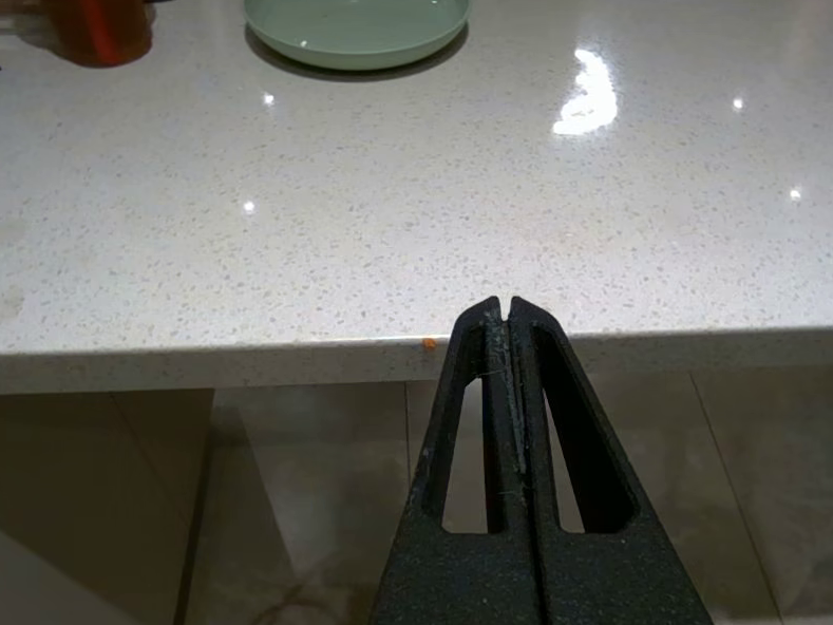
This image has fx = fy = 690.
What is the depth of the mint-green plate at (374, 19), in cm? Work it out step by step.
Real size ≈ 19.0 cm
Edge pixels: (246, 19), (467, 19)
Size in pixels = 467 − 246 = 221 px
Distance from the camera = focal length × real size ÷ size in pixels = 690 × 19.0 ÷ 221 = 59.3 cm
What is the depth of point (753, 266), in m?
0.443
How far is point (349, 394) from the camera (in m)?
1.428
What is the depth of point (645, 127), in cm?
53.9
